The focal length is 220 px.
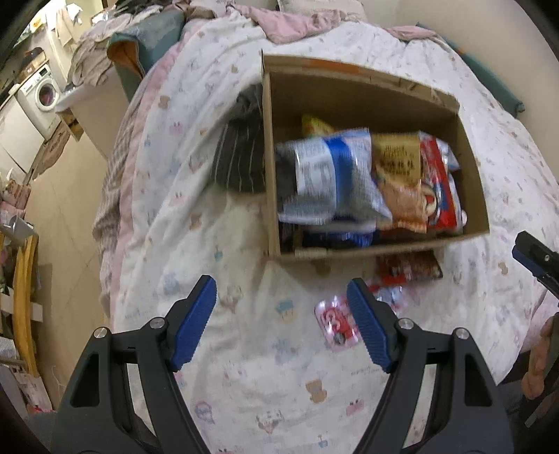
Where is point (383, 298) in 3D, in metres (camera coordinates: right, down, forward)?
(0.122, 0.089, 0.223)

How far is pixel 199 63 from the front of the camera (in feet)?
1.03

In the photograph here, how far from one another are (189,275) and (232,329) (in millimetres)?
77

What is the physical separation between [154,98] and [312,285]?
1.165 ft

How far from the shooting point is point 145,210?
0.24 metres

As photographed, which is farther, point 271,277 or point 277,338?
point 271,277

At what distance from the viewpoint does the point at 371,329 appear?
0.08 meters

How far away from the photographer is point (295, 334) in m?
0.20

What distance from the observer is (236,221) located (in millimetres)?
259

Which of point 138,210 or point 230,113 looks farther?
point 230,113

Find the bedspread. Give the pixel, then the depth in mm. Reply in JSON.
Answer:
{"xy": [245, 384], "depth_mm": 175}

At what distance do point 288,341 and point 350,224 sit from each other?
13.6 cm

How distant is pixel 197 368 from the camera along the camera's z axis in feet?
0.59

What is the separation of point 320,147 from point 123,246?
267mm

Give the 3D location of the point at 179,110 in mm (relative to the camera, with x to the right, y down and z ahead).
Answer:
(-160, -179, 279)

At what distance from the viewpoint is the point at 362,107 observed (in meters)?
0.23

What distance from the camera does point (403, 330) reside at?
0.06 m

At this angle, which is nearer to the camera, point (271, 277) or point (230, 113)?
point (271, 277)

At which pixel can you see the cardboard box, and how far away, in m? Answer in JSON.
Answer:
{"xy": [384, 250], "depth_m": 0.165}
